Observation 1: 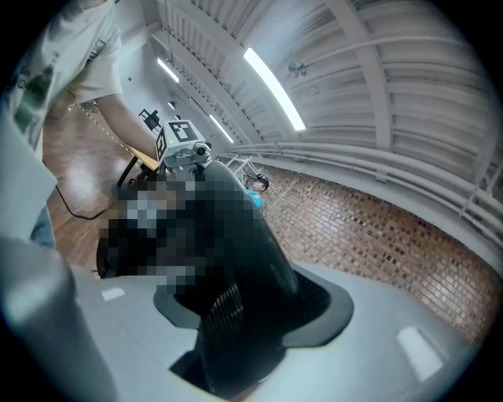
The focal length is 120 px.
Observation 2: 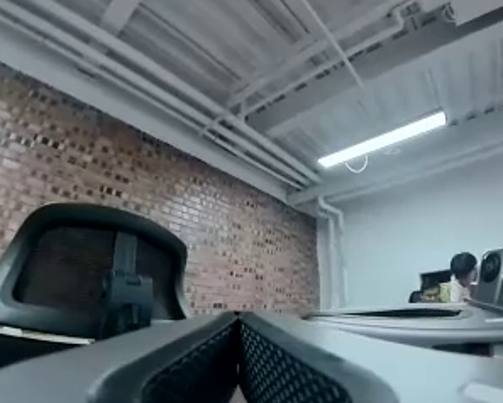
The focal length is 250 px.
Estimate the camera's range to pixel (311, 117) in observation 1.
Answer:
1.62 m or so.
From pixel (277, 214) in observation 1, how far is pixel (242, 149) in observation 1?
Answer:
About 3.44 m apart.
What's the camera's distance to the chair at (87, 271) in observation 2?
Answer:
That's 0.31 m.
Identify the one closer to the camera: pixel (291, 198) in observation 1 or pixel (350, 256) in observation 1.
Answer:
Pixel (350, 256) in observation 1.
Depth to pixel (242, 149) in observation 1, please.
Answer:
I'd estimate 4.38 m.
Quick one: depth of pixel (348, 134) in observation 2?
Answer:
I'd say 2.90 m.
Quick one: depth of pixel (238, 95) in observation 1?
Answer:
Somewhere near 2.40 m.
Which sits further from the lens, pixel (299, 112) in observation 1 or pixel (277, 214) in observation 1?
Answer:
Pixel (277, 214) in observation 1 is farther.
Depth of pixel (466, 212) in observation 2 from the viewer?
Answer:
Estimated at 2.44 m.
